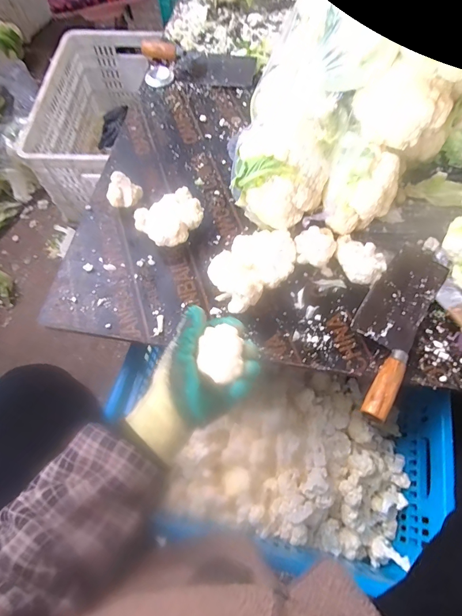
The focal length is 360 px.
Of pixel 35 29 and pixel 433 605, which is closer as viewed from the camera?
pixel 433 605

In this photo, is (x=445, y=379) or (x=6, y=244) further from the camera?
(x=6, y=244)

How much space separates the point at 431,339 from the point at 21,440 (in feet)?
1.978

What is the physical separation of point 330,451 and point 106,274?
481 mm

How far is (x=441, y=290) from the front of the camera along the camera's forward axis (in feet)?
1.791

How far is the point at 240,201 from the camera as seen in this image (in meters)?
0.558

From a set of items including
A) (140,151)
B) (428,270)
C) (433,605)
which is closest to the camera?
(433,605)

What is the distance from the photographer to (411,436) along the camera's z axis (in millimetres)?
654

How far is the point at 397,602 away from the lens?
0.377 metres

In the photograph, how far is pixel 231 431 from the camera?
629 millimetres

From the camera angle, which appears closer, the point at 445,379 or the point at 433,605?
the point at 433,605

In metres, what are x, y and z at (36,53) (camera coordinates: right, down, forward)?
(-0.813, -1.063, 1.509)

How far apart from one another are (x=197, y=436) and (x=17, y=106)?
3.713 ft

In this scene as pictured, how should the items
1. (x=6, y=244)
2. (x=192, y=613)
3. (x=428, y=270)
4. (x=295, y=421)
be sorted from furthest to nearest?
(x=6, y=244) > (x=295, y=421) > (x=428, y=270) > (x=192, y=613)

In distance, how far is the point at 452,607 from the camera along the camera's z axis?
0.344 m

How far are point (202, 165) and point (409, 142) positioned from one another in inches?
14.06

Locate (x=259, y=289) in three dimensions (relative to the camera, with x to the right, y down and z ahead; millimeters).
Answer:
(41, -26, 526)

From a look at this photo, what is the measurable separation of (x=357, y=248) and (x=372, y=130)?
0.171 meters

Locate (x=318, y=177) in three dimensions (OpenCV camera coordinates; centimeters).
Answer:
(12.7, -18.8, 52.2)

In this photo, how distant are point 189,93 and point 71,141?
19.63 inches

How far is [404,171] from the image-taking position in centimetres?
63.8

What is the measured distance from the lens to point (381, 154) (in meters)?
0.526

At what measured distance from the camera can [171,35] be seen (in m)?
0.873
